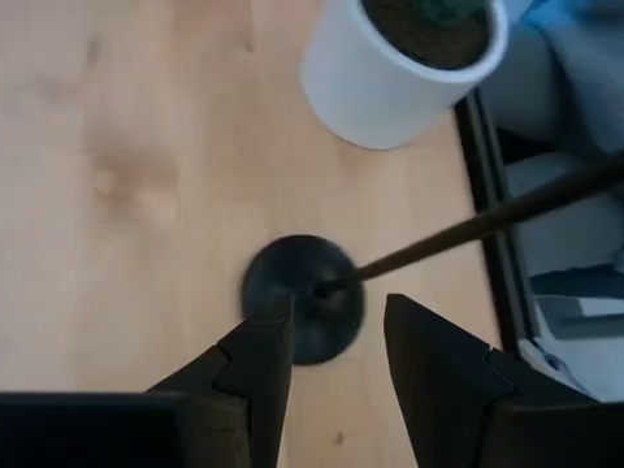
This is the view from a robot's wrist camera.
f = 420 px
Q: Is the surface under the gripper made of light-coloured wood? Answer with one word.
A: Yes
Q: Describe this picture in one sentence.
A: A dark gripper is over a light wooden surface, near a round black base with a thin rod rising from it and a white pot holding soil and something green.
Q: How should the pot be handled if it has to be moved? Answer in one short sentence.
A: Keep it upright and grip it gently so the soil doesn't spill.
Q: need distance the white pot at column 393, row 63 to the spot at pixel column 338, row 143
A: About 2.9 inches
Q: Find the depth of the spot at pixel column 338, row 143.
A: About 10.6 inches
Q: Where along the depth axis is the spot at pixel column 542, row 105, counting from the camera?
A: About 26.1 inches
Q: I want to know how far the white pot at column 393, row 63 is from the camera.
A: About 8.1 inches
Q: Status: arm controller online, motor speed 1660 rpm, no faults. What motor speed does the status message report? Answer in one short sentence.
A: The reported motor speed is 1660 rpm.
